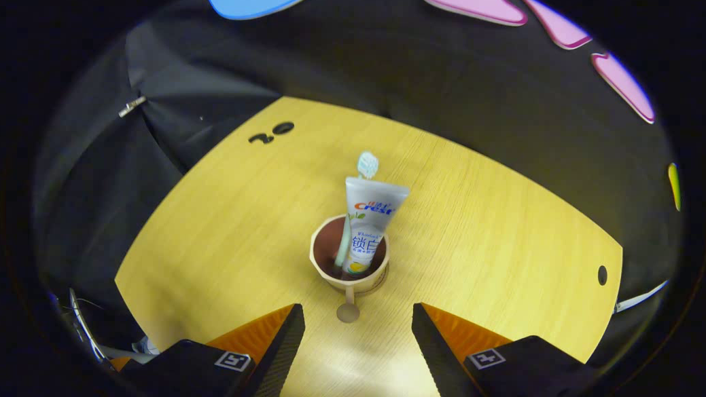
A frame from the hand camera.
**Which is closest to the camera between the spot at pixel [426, 104] and the spot at pixel [432, 127]?**
spot at pixel [426, 104]

**Pick the nearer of the spot at pixel [505, 331] and the yellow wood-grain desk at [204, 234].**
spot at pixel [505, 331]

**If you measured straight from the yellow wood-grain desk at [204, 234] to the spot at pixel [208, 139] with a ruler, what would you get? Report lengths in centimetres. Leave out the unit.**
52.6

**The spot at pixel [505, 331] from the spot at pixel [530, 135], distance? Report lengths in centimetres. Leave out the unit.**
35.5

